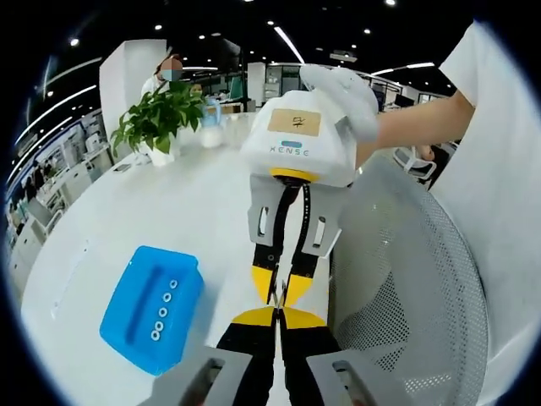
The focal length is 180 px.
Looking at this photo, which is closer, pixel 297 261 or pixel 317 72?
pixel 317 72

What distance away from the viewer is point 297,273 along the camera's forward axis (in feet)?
0.51

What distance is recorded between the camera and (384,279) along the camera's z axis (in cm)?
20.7

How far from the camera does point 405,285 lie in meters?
0.17

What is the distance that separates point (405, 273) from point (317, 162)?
0.20m

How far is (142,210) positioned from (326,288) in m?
0.47

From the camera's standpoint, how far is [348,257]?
0.28m

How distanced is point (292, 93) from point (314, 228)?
104 millimetres

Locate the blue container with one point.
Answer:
(131, 309)

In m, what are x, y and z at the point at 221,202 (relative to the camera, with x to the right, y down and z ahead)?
(-0.134, -0.041, 0.390)

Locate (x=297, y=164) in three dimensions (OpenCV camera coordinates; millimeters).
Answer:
(8, -26, 80)

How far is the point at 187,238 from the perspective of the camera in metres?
0.31

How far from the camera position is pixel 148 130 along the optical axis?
0.41 meters

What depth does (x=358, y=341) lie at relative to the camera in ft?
0.58

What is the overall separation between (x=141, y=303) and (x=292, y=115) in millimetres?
313

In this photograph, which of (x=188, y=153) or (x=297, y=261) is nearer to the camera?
(x=297, y=261)

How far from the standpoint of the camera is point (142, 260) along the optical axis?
0.718 ft

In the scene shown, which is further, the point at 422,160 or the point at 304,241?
the point at 422,160
